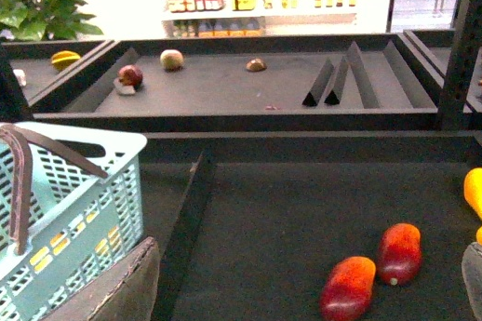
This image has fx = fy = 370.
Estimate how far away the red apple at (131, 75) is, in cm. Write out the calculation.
Physical size ≈ 7.9 cm
Opposite edges: (118, 75), (142, 75)
Size in pixels = 142 − 118 = 24 px
Distance = focal length × physical size ÷ size in pixels = 370 × 7.9 ÷ 24 = 121.8 cm
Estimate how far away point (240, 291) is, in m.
0.569
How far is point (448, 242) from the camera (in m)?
0.636
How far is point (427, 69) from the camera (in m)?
1.150
